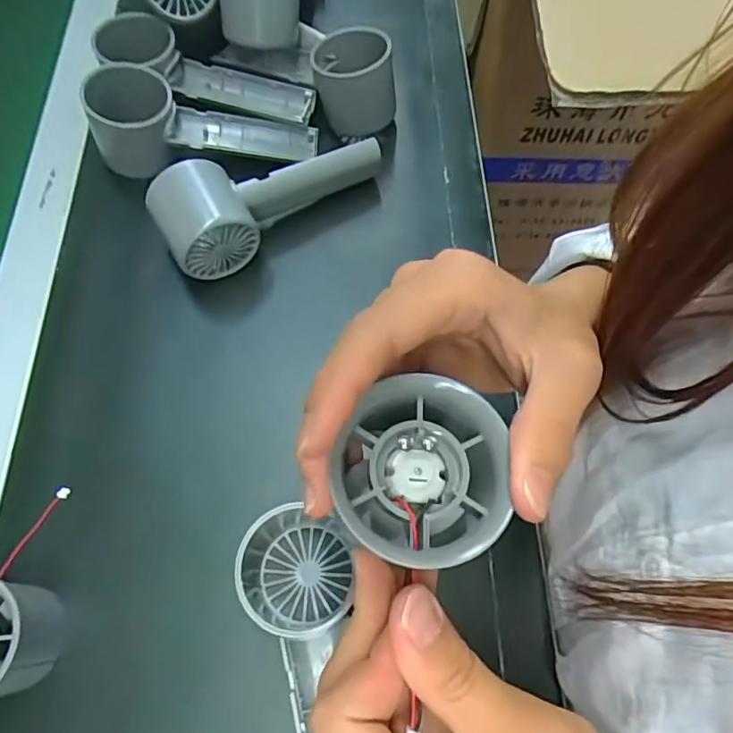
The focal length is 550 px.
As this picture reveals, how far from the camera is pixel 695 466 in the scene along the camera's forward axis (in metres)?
0.18

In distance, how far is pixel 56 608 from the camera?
0.29 m

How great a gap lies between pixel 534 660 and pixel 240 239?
288 mm

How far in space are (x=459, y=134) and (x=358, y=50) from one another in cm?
9.8

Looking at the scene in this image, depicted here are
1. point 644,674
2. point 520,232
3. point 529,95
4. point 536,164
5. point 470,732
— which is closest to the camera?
point 470,732

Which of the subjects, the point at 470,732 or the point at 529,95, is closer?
the point at 470,732

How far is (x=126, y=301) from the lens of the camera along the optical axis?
365 millimetres

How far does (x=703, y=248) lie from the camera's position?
6.54 inches

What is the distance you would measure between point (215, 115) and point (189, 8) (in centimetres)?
8.4

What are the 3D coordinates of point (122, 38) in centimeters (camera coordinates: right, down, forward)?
(-18.0, -24.2, 40.4)

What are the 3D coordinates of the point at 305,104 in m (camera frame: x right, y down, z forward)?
(-0.046, -0.196, 0.409)

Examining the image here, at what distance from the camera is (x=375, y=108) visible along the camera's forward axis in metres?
0.40

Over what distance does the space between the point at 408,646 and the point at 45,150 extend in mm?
427

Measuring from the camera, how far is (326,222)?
39.4 cm

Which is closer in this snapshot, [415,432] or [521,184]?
[415,432]

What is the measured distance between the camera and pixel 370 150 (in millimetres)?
381

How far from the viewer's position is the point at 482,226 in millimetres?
388

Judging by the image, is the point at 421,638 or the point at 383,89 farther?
the point at 383,89

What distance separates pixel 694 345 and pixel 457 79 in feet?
1.13

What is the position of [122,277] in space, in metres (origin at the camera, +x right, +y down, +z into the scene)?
(-0.164, -0.060, 0.370)

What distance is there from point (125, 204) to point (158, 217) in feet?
0.23

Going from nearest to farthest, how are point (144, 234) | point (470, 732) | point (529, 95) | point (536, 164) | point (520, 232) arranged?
point (470, 732) < point (144, 234) < point (529, 95) < point (536, 164) < point (520, 232)

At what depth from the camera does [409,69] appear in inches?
17.45
